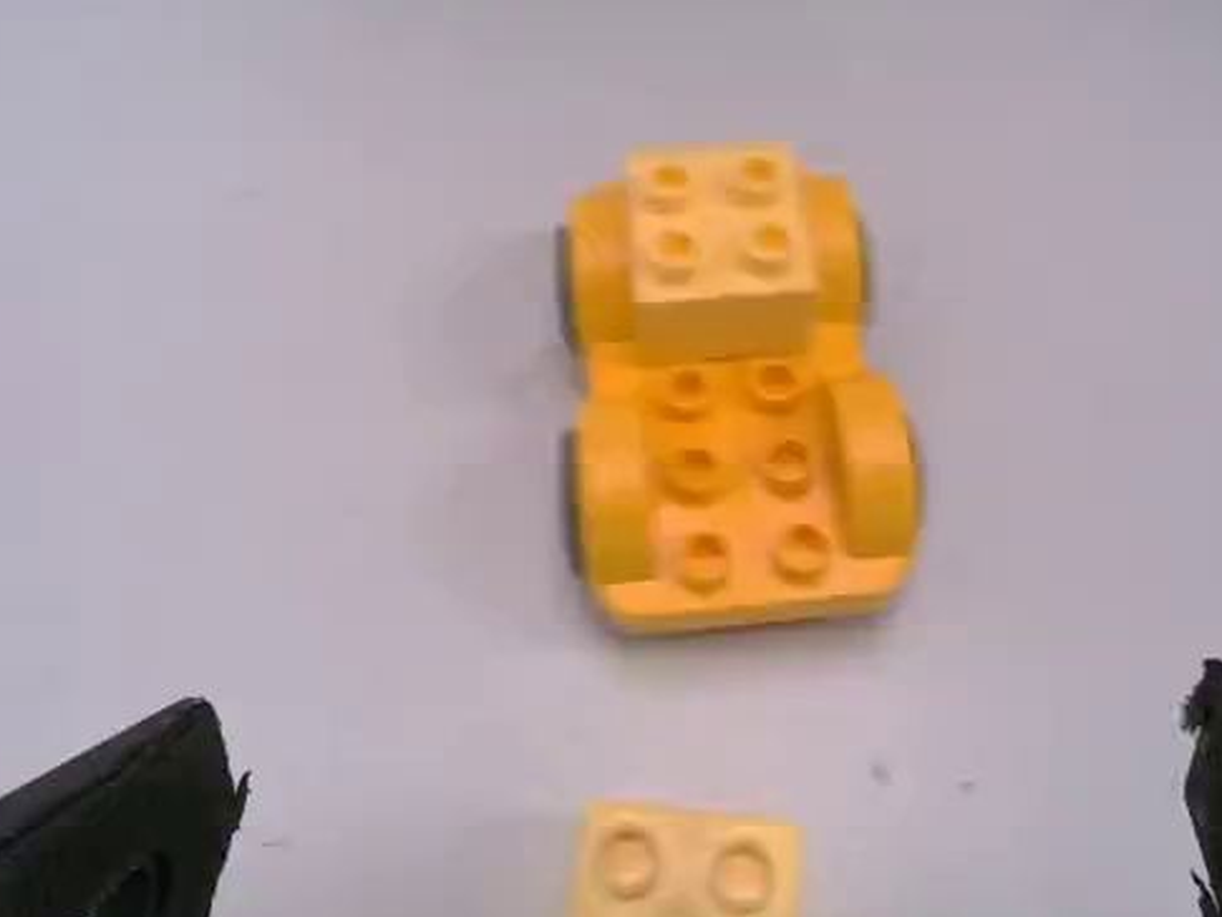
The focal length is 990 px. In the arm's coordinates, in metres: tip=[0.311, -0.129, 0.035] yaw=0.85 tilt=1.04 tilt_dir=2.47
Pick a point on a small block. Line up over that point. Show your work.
Small block: at (686, 900)
Going straight down, the gripper lands at: (739, 835)
Error right in the picture ≈ -0.007 m
Error up in the picture ≈ -0.009 m
Picture right, in the arm's axes = (cos(yaw), sin(yaw)) = (cos(0.85), sin(0.85)) = (0.660, 0.751)
Picture up, in the arm's axes = (-sin(yaw), cos(yaw)) = (-0.751, 0.660)
Move = error right × picture right + error up × picture up = -0.007 × (0.660, 0.751) + (-0.009) × (-0.751, 0.660) = (0.002, -0.011) m
New position = tip + move = (0.311, -0.129) + (0.002, -0.011) = (0.313, -0.140) m
Length of the move = √(0.002² + (-0.011)²) = 0.011 m
Lined up to begin with (within 0.02 m)? 0.011 < 0.02, so yes
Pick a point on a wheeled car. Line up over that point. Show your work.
Wheeled car: at (736, 386)
Going straight down, the gripper lands at: (739, 835)
Error right in the picture ≈ 0.001 m
Error up in the picture ≈ 0.075 m
Picture right, in the arm's axes = (cos(yaw), sin(yaw)) = (cos(0.85), sin(0.85)) = (0.660, 0.751)
Picture up, in the arm's axes = (-sin(yaw), cos(yaw)) = (-0.751, 0.660)
Move = error right × picture right + error up × picture up = 0.001 × (0.660, 0.751) + 0.075 × (-0.751, 0.660) = (-0.056, 0.050) m
New position = tip + move = (0.311, -0.129) + (-0.056, 0.050) = (0.255, -0.079) m
Length of the move = √((-0.056)² + 0.050²) = 0.075 m
Lined up to begin with (within 0.02 m)? 0.075 ≥ 0.02, so no
